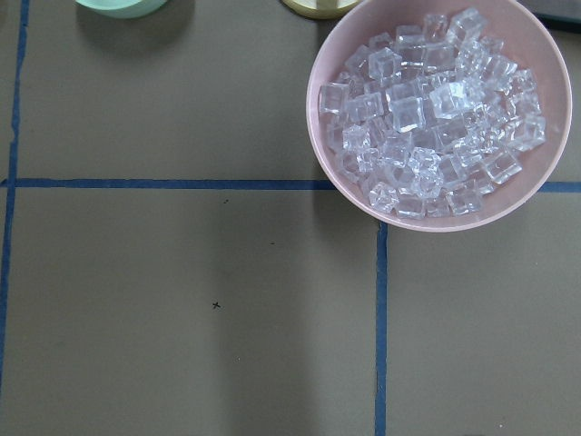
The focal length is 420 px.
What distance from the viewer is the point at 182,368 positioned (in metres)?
0.43

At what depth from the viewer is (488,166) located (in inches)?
14.17

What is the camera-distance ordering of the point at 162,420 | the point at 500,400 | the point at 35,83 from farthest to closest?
the point at 35,83, the point at 162,420, the point at 500,400

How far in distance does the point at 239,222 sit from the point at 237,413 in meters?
0.20

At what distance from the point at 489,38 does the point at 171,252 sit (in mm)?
364

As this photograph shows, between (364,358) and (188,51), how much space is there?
0.37m

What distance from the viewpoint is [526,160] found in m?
0.35

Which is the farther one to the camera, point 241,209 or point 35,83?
point 35,83

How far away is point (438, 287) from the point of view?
415 mm

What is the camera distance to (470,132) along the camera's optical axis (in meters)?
0.36

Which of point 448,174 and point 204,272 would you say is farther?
point 204,272

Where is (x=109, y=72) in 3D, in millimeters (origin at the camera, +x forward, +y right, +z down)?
(462, -201, -159)

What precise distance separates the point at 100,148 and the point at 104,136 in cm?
1.4

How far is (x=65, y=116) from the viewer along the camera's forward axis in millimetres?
464

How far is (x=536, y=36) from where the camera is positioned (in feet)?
1.10

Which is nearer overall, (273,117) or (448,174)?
(448,174)

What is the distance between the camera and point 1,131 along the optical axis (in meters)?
0.47

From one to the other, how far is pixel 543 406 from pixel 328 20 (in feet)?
1.44

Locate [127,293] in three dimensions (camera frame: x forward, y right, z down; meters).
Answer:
(0.445, -0.174, 0.082)

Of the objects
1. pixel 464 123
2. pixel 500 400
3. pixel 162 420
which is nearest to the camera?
pixel 464 123

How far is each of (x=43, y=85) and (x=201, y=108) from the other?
18.6 cm

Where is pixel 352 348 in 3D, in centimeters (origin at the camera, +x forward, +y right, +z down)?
(41.9, 6.1, 13.1)

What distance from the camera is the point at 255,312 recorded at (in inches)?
16.95
